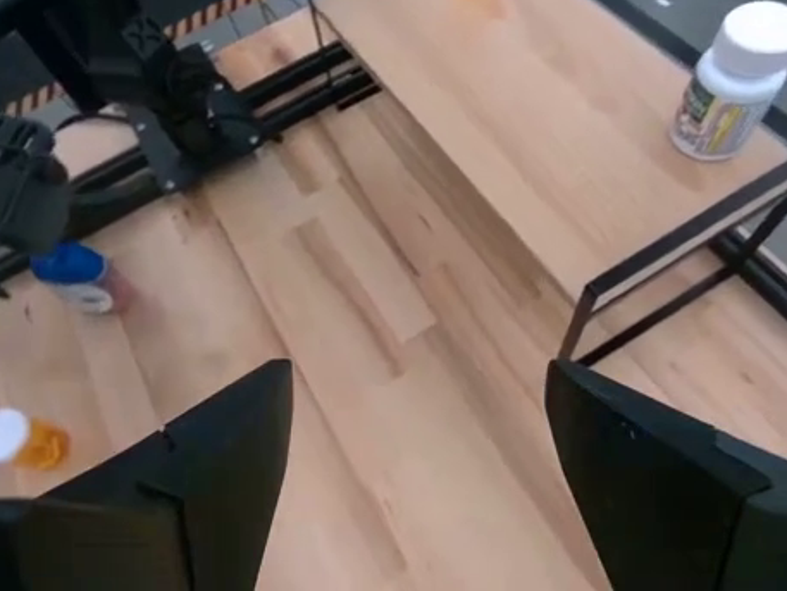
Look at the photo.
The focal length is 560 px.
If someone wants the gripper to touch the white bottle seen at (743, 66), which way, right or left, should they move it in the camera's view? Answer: Right
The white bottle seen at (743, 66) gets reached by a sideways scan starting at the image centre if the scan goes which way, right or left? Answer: Right
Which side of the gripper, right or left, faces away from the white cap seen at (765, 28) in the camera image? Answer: Left
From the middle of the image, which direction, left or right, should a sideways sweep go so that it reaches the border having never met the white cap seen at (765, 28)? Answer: Left
